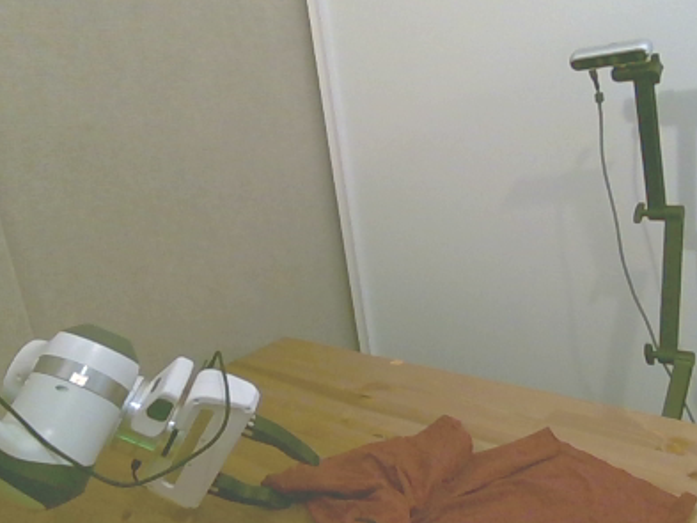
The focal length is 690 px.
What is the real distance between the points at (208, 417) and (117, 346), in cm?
13.8
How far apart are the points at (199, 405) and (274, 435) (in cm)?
9.6
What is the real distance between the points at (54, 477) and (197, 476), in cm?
21.3
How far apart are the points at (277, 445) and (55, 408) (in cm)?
25.1
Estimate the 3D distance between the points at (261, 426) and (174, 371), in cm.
11.9
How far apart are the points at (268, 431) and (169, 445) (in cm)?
11.2
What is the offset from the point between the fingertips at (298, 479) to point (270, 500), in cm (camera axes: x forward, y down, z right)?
0.5, 2.8, -3.6
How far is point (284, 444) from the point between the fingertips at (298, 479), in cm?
6.9
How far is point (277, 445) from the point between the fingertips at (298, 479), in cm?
7.1
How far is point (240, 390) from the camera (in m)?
0.777
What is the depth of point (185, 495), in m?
0.848
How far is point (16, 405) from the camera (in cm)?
66.8
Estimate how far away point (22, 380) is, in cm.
73.7
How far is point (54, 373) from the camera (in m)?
0.673
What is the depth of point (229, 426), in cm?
78.6
